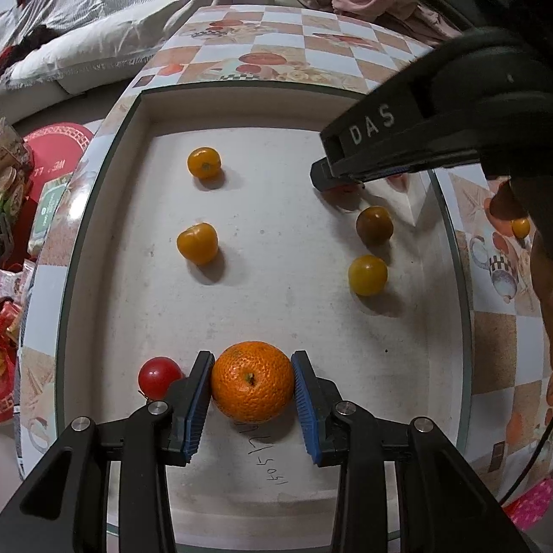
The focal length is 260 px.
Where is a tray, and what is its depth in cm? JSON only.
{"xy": [395, 352], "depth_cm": 13.2}
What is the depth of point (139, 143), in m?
0.166
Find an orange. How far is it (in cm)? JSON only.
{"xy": [251, 377], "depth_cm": 9.9}
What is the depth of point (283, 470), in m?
0.116
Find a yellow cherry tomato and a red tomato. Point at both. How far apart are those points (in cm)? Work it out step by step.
Yellow cherry tomato: at (197, 244), depth ≈ 12.7 cm
Red tomato: at (159, 373), depth ≈ 11.2 cm
Offset across the image ≈ 6.3 cm
Depth offset = 12.7 − 11.2 = 1.5 cm
Straight-line distance = √(offset across the image² + depth offset²) = √(6.3² + 1.5²) = 6.5 cm
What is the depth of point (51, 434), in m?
0.119
